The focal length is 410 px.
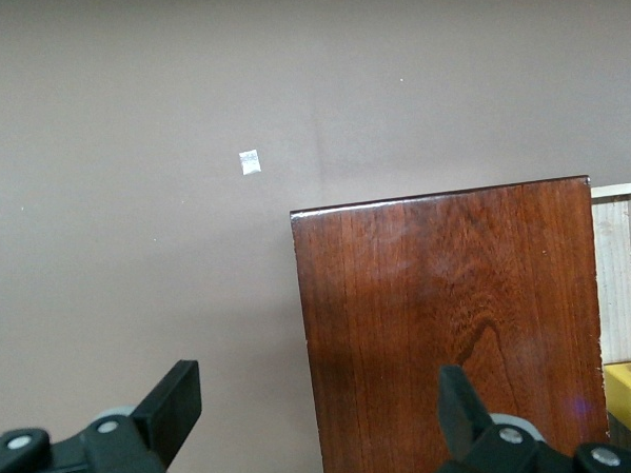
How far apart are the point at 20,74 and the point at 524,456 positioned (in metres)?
0.690

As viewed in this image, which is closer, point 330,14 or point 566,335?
point 566,335

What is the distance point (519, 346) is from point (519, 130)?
32.5cm

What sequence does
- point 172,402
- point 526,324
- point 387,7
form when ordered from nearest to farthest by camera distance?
point 172,402
point 526,324
point 387,7

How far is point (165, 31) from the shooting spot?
1.789 feet

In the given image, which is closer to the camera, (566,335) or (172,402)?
(172,402)

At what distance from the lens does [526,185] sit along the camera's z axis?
13.48 inches

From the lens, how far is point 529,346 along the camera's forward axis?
13.74 inches

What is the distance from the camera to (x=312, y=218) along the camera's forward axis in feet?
1.138

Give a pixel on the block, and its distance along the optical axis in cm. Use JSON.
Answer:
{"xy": [630, 396], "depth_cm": 40.4}

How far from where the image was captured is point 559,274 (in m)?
0.346

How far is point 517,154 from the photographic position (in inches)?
21.60

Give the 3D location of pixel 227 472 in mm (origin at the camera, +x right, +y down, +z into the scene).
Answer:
(-126, 337, 572)

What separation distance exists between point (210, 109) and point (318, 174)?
169 mm

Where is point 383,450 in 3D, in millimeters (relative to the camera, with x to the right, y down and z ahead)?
(60, 189, 354)

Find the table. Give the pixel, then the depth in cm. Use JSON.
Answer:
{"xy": [137, 198], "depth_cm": 55.5}

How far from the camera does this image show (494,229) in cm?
34.4

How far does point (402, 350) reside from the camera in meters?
0.350

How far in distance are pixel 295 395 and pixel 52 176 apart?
0.449 m
